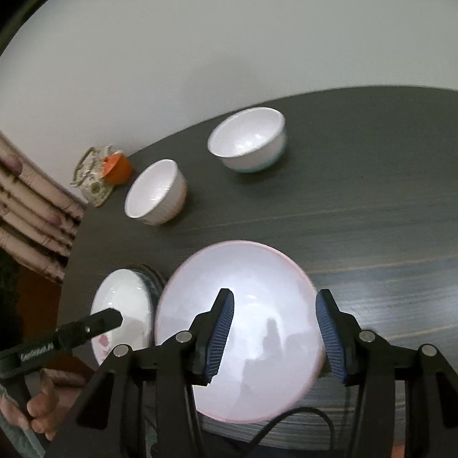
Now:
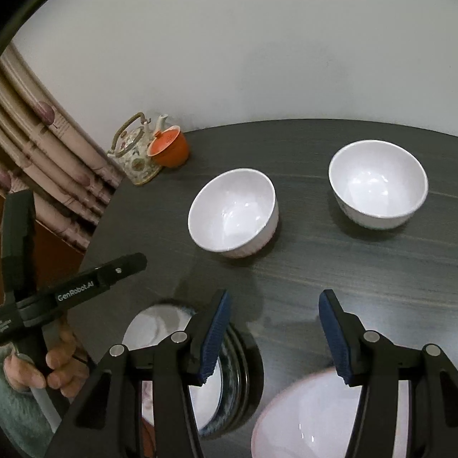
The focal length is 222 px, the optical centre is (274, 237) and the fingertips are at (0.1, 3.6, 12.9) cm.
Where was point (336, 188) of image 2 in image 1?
[216, 151]
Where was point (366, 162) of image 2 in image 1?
[245, 127]
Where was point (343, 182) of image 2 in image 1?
[227, 146]
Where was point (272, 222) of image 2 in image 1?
[176, 188]
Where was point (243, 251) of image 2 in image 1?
[162, 213]
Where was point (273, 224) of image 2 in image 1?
[179, 190]
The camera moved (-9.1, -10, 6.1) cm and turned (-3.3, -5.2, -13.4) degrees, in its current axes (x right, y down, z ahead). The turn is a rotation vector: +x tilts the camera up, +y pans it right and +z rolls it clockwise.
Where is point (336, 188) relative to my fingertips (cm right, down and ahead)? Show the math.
Match in image 1: (216, 151)
Lens distortion: too large to triangulate
Depth ≈ 23.6 cm
Right of the camera ≈ 7.0 cm
Down from the camera ≈ -5.5 cm
Offset = (right, down, depth) − fingertips = (7.0, -5.5, 23.6) − (0.1, 3.6, 12.9) = (6.9, -9.1, 10.7) cm
Between the fingers? no
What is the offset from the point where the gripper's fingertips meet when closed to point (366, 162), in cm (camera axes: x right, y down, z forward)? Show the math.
Match in image 1: (245, 127)
Lens distortion: too large to triangulate
Depth ≈ 25.2 cm
Right of the camera ≈ 11.7 cm
Down from the camera ≈ -9.4 cm
Offset = (right, down, depth) − fingertips = (11.7, -9.4, 25.2) − (0.1, 3.6, 12.9) = (11.6, -13.0, 12.3) cm
Between the fingers? no
